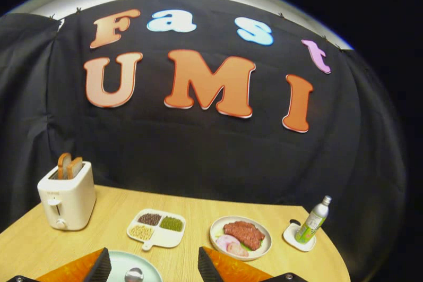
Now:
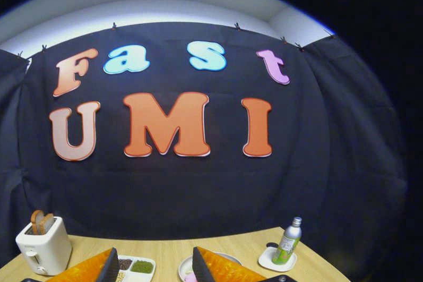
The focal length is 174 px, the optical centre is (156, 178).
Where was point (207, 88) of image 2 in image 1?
[254, 58]
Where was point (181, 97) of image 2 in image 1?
[228, 60]
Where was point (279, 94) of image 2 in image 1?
[321, 81]
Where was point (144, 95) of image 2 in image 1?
[191, 52]
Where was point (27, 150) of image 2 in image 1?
[55, 98]
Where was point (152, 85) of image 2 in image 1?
[198, 45]
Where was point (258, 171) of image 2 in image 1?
[293, 145]
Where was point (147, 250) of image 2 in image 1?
[177, 206]
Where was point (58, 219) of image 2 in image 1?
[86, 164]
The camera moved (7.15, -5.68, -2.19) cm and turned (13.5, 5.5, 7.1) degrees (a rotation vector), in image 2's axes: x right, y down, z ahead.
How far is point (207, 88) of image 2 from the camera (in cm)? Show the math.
Same point in image 1: (254, 58)
Lens distortion: too large to triangulate
Depth by eye ≈ 63.3 cm
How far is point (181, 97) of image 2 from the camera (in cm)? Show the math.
Same point in image 1: (228, 60)
Lens distortion: too large to triangulate
Depth by eye ≈ 65.4 cm
